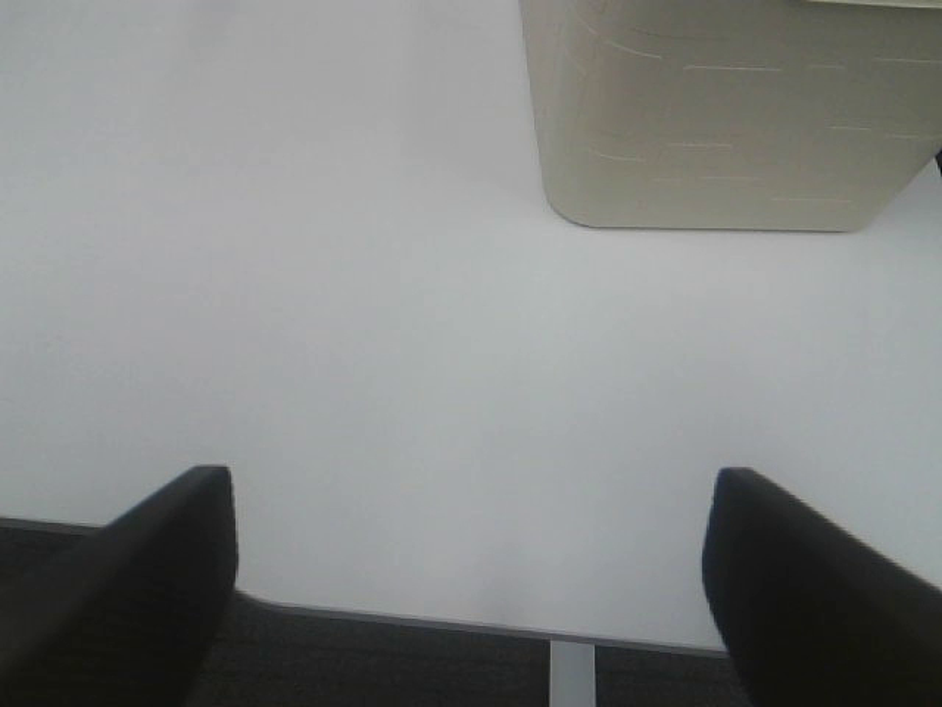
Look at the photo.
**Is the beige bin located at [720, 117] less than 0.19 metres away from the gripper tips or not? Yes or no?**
no

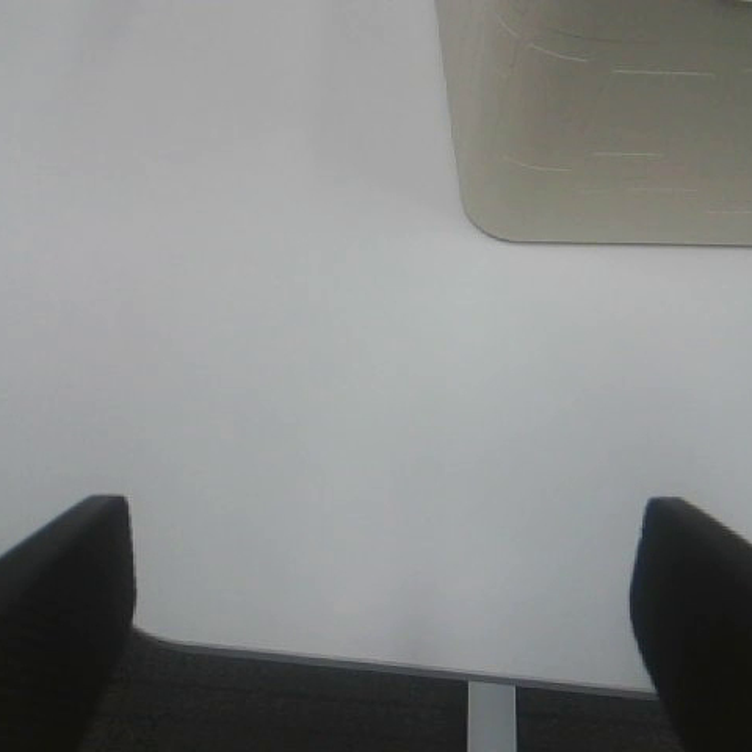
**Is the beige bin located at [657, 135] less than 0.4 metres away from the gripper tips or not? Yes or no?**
yes

